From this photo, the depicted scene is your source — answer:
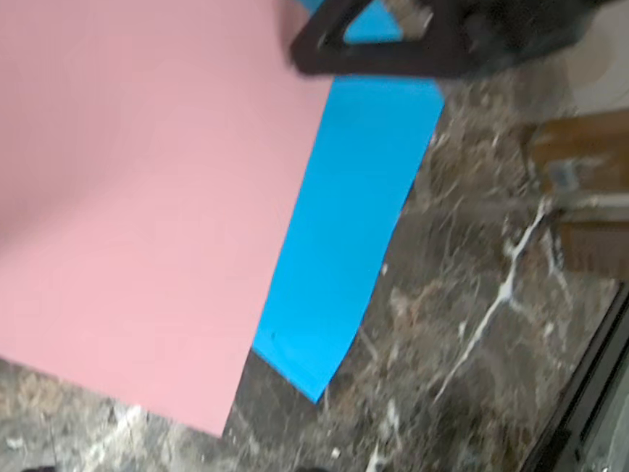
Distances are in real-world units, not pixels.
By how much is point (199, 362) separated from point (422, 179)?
174 mm

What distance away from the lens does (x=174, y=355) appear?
18.9 centimetres

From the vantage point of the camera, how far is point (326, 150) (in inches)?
9.95

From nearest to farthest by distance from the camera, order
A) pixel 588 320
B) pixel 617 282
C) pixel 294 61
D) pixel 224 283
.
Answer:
pixel 224 283 → pixel 294 61 → pixel 588 320 → pixel 617 282

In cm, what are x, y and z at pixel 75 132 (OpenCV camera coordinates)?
(-8.5, -3.5, 15.8)

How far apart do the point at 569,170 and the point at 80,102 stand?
0.335 meters

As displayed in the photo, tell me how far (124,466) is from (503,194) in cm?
29.9

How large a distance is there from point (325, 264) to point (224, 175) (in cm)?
7.2

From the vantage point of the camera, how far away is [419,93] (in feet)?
1.012

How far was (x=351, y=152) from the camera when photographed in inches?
10.48

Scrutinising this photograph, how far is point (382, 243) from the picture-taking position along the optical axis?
0.285 m

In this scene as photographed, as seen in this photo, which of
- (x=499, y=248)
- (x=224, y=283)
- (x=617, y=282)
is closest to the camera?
(x=224, y=283)

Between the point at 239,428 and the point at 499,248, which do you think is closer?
the point at 239,428

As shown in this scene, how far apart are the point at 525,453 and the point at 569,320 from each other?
10.8 cm

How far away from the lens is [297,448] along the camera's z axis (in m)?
0.240

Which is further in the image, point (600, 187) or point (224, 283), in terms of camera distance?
point (600, 187)

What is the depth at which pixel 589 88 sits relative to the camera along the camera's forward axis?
0.503m

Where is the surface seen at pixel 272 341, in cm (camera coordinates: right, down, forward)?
(-2.1, 4.5, 22.7)

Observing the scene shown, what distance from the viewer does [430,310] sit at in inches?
12.50

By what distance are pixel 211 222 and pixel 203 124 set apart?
0.039 m

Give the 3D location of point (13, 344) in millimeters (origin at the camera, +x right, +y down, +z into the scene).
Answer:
(-99, 35, 143)

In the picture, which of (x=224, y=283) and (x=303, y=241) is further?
(x=303, y=241)

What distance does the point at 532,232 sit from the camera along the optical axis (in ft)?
1.340
